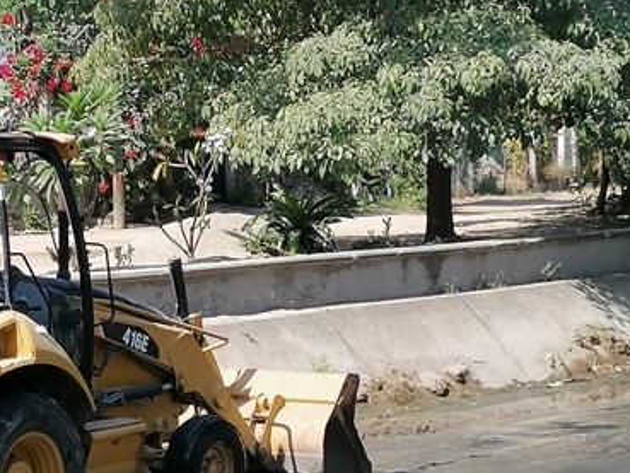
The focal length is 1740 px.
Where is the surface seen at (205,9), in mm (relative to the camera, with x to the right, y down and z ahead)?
(-1324, -2742, 21186)

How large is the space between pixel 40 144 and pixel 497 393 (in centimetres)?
906

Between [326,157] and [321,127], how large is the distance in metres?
0.34

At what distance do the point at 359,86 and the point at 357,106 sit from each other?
0.57 metres

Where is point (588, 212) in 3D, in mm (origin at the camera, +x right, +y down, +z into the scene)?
(5250, -450, 33955)

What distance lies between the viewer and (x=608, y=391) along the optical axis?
717 inches

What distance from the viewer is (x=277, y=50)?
856 inches

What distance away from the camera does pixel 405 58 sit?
19.8 m

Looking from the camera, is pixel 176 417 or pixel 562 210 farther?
pixel 562 210

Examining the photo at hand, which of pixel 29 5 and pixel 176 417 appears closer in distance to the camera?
pixel 176 417

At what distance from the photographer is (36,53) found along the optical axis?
23.9m

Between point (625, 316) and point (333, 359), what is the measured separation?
212 inches

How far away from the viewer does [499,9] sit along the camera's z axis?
66.0ft

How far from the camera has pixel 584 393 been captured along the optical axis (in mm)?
18140

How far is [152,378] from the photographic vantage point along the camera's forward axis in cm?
1137

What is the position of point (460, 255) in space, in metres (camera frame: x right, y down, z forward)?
(1.65, 0.22, 19.94)

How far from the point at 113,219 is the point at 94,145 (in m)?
11.4

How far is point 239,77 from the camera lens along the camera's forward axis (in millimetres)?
21165

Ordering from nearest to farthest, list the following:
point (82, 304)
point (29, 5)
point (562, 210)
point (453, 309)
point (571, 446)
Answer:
point (82, 304)
point (571, 446)
point (453, 309)
point (29, 5)
point (562, 210)

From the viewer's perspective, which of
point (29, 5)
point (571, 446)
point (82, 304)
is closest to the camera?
point (82, 304)

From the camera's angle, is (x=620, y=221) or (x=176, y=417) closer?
(x=176, y=417)

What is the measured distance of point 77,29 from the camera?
27.6 meters

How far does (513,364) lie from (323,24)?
5.32 meters
